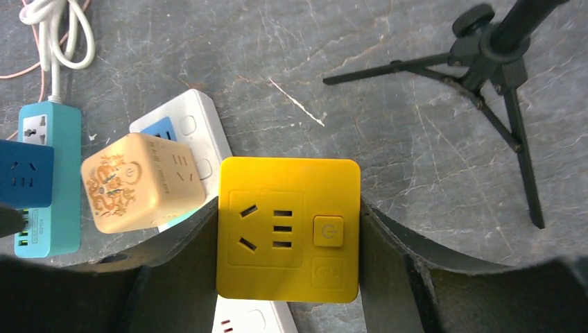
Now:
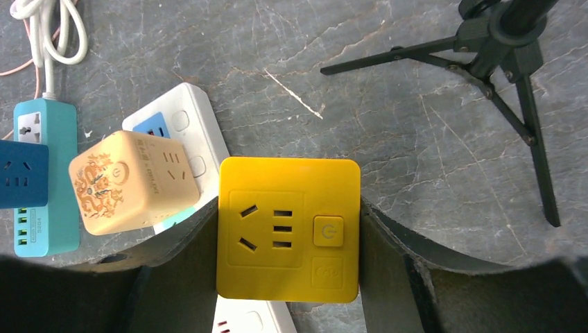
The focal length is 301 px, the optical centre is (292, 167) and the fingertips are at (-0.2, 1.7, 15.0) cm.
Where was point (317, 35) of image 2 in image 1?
[319, 47]
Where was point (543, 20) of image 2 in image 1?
[528, 40]
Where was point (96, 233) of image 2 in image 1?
[107, 231]
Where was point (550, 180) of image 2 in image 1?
[535, 186]
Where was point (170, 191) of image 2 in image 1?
[179, 191]
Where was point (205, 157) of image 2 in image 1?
[211, 161]
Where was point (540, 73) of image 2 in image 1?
[525, 88]
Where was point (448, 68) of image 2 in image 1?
[442, 81]
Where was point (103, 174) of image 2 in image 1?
[115, 173]
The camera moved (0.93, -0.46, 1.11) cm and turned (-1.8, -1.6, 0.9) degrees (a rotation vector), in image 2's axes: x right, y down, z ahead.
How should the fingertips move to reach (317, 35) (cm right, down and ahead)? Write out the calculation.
Match in image 1: (319, 47)
Lens distortion: small
Without the rotation = (319, 47) rotated by (1.8, 1.6, -0.9) degrees = (326, 35)
Disparity in x = 326 - 317 = 9 px, too small to triangulate
Depth by eye ≈ 24.5 cm
Right of the camera ≈ 2.0 cm
Down from the camera ≈ -10.9 cm
From the fingertips = (right, down, depth) - fingertips = (2.0, -10.9, 24.5) - (-0.2, 1.7, 15.0) = (2.2, -12.6, 9.5) cm
Between the fingers? no
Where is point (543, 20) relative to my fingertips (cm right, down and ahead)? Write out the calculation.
Match in image 1: (528, 40)
Lens distortion: small
Without the rotation = (528, 40) rotated by (1.8, 1.6, -0.9) degrees = (543, 22)
Disparity in y = 22 - 20 = 2 px, too small to triangulate
Depth by eye ≈ 13.4 cm
Right of the camera = (x - centre x) * depth / focal length = (543 - 292) * 13.4 / 301 = 11.2 cm
Down from the camera = (y - centre y) * depth / focal length = (20 - 167) * 13.4 / 301 = -6.5 cm
From the fingertips = (right, down, depth) - fingertips = (11.2, -6.5, 13.4) - (-0.2, 1.7, 15.0) = (11.4, -8.2, -1.6) cm
Between the fingers? no
